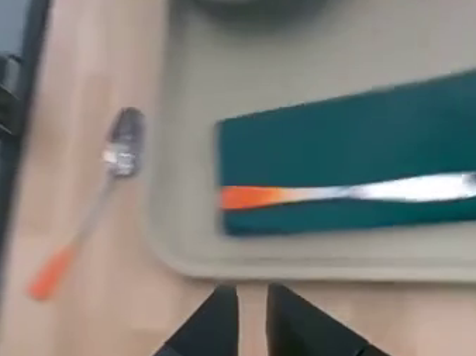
Q: How far in front of the tool tip does the spoon at 121,156 sit along the gripper's axis, ignoring sideways offset (centimeters)?
A: 34.9
Q: Tell me the along-axis distance from the gripper's tips to the dark green napkin at 413,130. Answer in centimeters.
A: 29.8
Q: In this wrist-cam shot, is the spoon at 121,156 on the left or the right side of the fingers?
A: left
